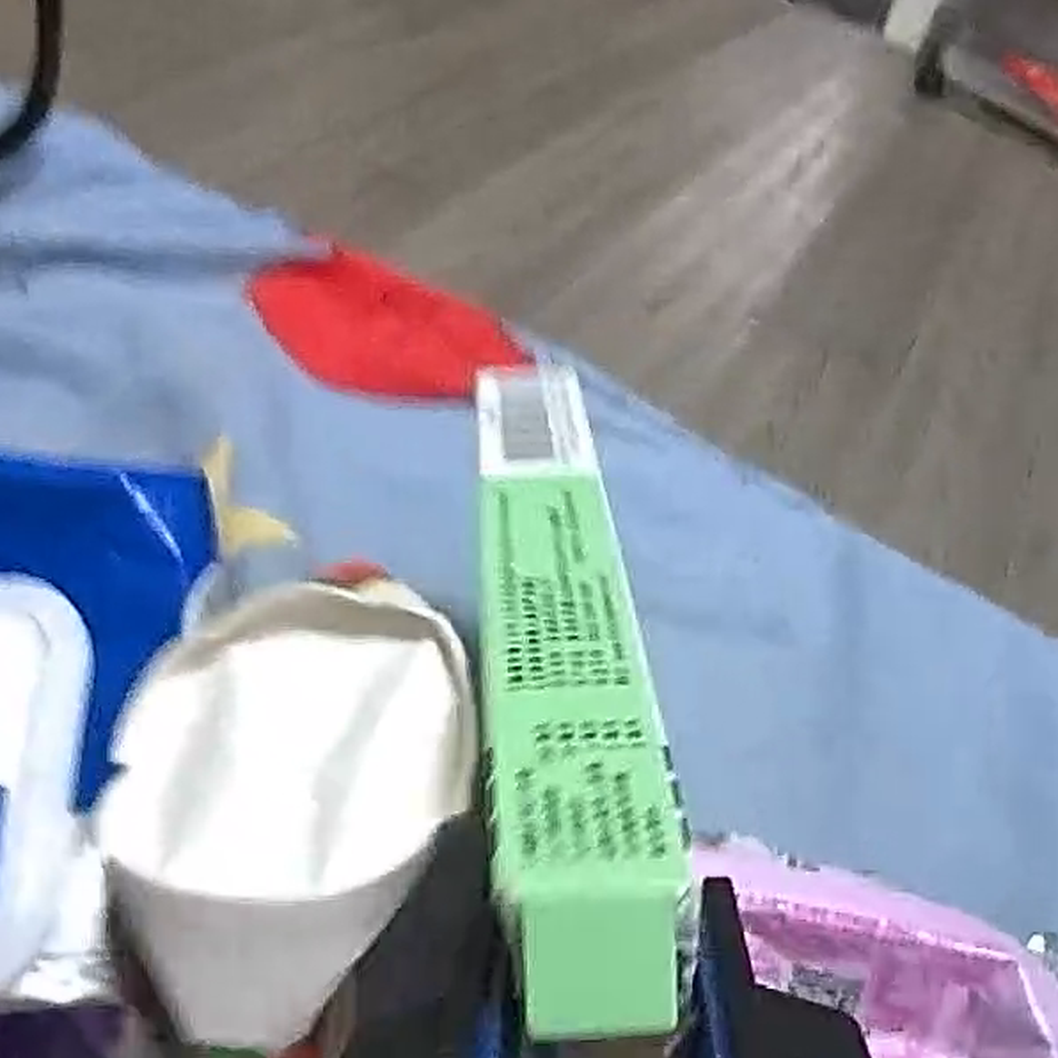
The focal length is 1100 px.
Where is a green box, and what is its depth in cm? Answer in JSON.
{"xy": [583, 785], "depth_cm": 10.5}
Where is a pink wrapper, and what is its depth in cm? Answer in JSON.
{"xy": [966, 1018], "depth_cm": 17.9}
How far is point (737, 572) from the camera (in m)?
0.263
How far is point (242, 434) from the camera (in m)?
0.244
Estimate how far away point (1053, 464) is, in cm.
76.7
